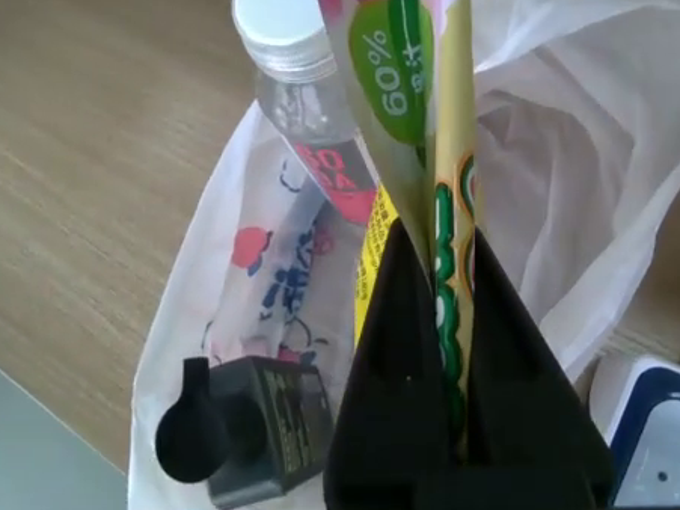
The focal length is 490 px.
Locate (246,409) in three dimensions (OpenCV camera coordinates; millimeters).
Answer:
(-41, 69, 223)

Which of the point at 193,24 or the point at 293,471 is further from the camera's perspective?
the point at 193,24

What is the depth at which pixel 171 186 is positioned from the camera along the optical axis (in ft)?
1.26

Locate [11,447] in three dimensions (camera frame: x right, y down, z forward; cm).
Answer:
(-72.6, 42.9, 116.1)

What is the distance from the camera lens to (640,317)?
0.28m

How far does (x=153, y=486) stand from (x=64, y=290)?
191 mm

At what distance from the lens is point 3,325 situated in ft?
1.28

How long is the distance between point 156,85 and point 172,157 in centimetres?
6.8

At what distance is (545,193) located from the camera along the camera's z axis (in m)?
0.31

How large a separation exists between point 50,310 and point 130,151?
133 millimetres

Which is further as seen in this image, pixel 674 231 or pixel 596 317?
pixel 674 231

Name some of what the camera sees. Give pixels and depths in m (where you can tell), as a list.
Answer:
- shopping bag (632, 122)
- clear bottle (293, 109)
- black pump bottle (246, 430): 0.221 m
- green-yellow pouch (406, 77)

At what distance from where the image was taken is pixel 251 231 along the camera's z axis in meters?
0.31

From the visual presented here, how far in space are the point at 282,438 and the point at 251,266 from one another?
4.62 inches

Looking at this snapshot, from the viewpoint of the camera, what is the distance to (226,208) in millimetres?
290

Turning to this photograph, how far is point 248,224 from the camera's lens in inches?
11.95

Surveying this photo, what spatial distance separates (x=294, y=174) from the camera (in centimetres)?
31.9

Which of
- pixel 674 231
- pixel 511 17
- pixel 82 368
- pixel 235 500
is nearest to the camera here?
pixel 511 17
